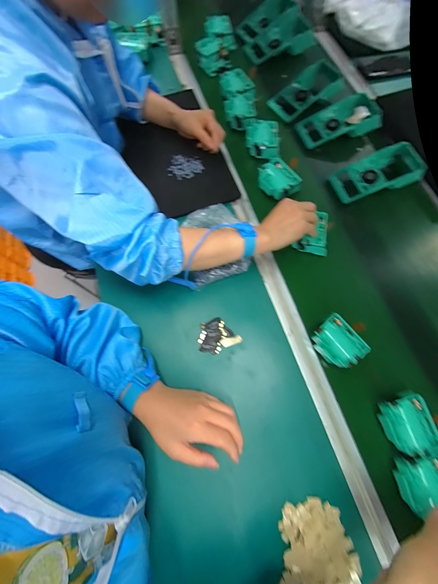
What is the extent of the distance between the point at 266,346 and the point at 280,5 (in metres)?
1.020

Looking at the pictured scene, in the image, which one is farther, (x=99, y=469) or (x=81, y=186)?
(x=81, y=186)

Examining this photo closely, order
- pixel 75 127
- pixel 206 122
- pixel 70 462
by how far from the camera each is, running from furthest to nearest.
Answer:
pixel 206 122, pixel 75 127, pixel 70 462

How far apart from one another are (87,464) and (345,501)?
364 millimetres

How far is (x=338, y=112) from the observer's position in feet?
1.928

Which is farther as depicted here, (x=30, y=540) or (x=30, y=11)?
(x=30, y=11)

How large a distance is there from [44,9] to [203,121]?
0.918 ft

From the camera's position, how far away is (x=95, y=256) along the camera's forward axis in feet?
1.071

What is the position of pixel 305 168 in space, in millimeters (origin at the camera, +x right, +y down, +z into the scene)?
(212, -302, 561)

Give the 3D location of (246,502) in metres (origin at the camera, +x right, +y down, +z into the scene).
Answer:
(0.041, 0.316, 0.344)

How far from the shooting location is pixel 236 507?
34.4cm

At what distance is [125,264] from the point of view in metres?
0.298

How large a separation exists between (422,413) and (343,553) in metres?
0.226

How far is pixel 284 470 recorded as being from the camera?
349 mm

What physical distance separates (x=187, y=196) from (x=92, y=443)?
440 millimetres

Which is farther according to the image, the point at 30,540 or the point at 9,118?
the point at 9,118

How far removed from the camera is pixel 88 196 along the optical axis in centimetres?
26.9

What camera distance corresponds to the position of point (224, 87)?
57.9 centimetres

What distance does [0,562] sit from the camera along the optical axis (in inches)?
5.98

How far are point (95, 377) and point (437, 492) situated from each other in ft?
1.654

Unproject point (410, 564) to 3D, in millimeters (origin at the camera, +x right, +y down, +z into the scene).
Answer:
(207, 295, 248)

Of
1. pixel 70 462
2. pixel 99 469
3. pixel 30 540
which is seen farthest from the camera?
pixel 99 469

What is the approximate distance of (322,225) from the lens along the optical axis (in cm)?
45.1
